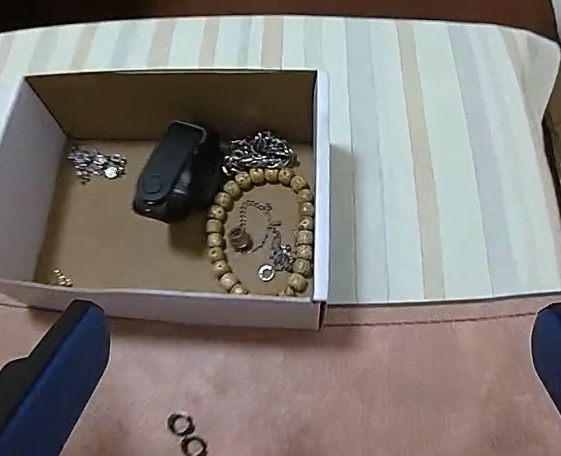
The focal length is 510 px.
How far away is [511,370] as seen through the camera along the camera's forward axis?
0.26 m

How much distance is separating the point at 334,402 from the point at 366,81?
20.5cm

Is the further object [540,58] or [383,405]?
[540,58]

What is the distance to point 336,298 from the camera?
27.8 cm

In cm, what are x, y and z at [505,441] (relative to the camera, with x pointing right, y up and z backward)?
(11.8, -12.0, -24.2)

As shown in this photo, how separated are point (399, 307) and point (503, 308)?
6.0cm

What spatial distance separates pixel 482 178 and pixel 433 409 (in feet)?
0.47

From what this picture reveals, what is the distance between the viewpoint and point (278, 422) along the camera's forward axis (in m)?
0.26

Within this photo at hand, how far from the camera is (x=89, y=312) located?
10.0 cm

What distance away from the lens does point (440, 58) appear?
0.33 m

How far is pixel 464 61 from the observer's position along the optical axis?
332 mm

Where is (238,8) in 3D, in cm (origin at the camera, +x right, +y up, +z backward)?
(-8.9, 42.9, -94.3)

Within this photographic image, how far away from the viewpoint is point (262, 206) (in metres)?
0.30

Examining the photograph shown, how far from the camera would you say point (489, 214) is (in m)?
0.29

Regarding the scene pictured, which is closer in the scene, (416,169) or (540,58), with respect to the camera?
(416,169)

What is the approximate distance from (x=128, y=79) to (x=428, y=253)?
19.4cm

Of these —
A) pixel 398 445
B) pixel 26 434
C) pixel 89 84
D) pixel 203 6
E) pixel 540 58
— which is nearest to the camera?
pixel 26 434

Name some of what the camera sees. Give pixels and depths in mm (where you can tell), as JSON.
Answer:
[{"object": "wooden bead bracelet", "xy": [224, 211]}, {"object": "open white cardboard box", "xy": [9, 169], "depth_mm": 256}, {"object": "black band", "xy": [171, 169]}]
